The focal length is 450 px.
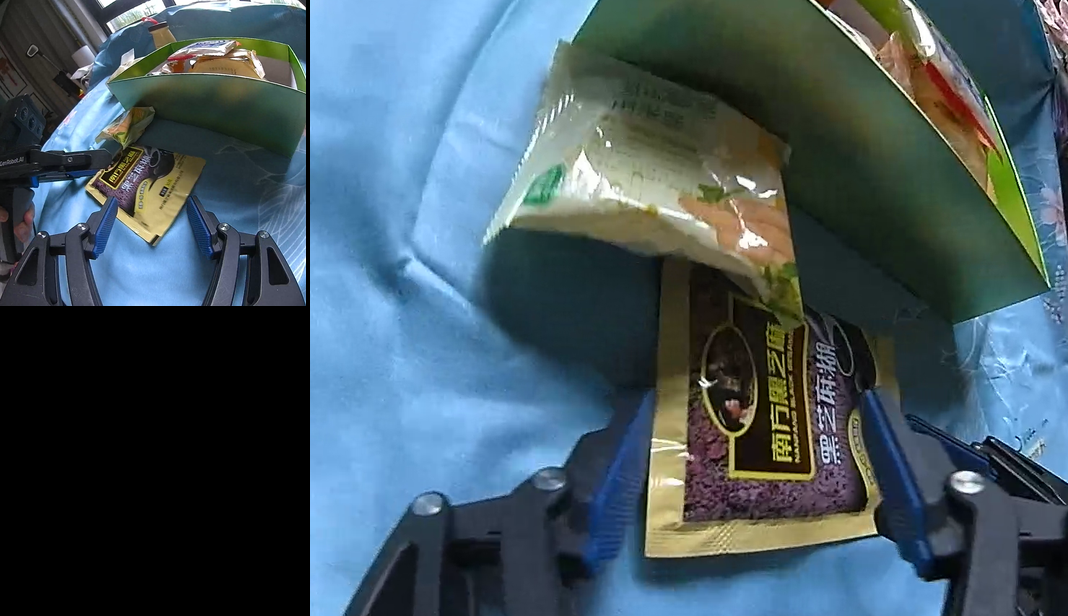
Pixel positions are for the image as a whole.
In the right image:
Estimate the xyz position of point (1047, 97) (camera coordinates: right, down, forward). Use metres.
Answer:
(0.632, -0.384, 0.533)

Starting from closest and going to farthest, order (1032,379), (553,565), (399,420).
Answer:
(553,565) < (399,420) < (1032,379)

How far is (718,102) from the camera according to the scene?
13.1 cm

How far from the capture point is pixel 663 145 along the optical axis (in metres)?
0.118

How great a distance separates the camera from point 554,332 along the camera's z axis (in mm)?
112

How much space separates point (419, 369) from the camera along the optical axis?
8.9cm

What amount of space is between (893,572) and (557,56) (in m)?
0.236

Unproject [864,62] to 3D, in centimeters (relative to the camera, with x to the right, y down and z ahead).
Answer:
(5.3, -7.8, 11.7)

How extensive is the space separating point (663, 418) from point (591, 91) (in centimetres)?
9.8

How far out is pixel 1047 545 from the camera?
0.178 ft

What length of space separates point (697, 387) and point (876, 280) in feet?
0.434

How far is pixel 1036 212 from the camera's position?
54.6cm

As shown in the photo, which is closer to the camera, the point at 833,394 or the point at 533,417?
the point at 533,417

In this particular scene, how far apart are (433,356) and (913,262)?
0.692 ft

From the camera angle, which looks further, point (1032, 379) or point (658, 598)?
point (1032, 379)

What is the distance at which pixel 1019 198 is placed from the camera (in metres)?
0.231

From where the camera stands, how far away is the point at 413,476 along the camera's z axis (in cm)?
7.9

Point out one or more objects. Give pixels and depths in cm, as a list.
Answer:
- pale snack bag (651, 166): 11.2 cm
